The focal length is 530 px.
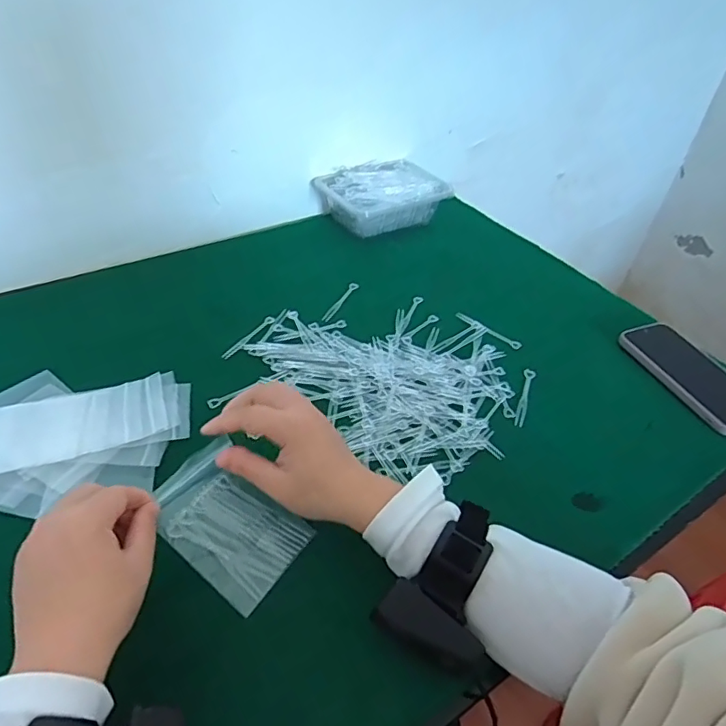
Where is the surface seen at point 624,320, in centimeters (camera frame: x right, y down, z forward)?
(31.7, -5.2, 64.4)

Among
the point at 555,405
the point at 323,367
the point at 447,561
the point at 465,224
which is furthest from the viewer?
the point at 465,224

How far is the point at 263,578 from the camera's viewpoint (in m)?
0.39

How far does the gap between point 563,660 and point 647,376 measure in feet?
1.18

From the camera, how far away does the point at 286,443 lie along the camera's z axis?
1.228 ft

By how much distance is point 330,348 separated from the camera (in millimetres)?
578

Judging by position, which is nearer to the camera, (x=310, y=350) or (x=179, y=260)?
(x=310, y=350)

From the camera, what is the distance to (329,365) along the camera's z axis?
561mm

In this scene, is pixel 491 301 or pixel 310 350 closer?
pixel 310 350

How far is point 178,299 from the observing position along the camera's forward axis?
0.67 m

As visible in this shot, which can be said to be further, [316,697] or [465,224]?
[465,224]

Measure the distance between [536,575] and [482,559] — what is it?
0.04 metres

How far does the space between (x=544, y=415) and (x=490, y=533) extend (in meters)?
0.38

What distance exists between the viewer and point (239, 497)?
415 mm

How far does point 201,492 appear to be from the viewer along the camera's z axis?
1.333 ft

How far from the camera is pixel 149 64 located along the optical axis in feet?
2.35

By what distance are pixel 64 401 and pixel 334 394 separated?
0.822ft

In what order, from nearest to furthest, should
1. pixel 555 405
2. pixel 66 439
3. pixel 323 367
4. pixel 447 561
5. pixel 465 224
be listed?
pixel 447 561, pixel 66 439, pixel 323 367, pixel 555 405, pixel 465 224

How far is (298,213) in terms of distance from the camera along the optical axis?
30.90 inches

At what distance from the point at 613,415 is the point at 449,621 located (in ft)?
1.26

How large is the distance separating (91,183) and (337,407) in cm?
48.5

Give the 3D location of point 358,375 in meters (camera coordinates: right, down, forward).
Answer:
(-0.005, 0.013, 0.549)

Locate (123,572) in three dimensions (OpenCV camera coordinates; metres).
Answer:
(-0.142, 0.125, 0.316)
